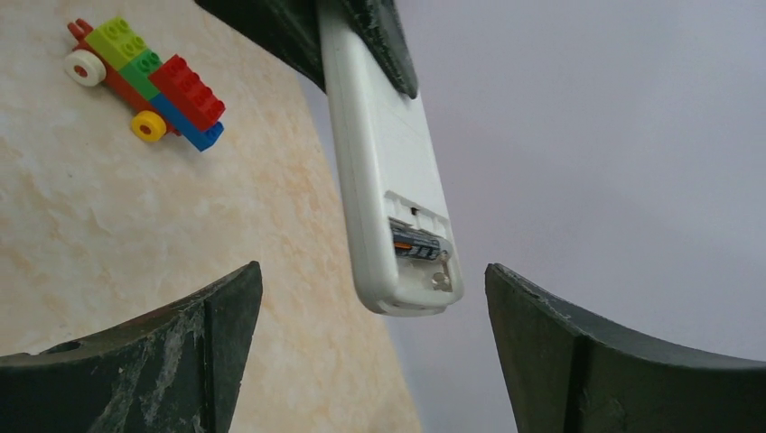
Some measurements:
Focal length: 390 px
If you trim the photo inward from its right edge, which gets cut off first, the battery at <421, 245> or the colourful toy-brick train? Answer: the battery
One person says the colourful toy-brick train is left of the battery at <421, 245> in the camera view; another says right. Which word did the mistaken person use: right or left? Answer: right
With y growing downward, would a filter keeping objects whose y is greater than the y of the colourful toy-brick train keep the battery at <421, 245>? Answer: yes
After turning the picture upside down, would the colourful toy-brick train end up nearer the bottom edge than the battery at <421, 245>? Answer: yes
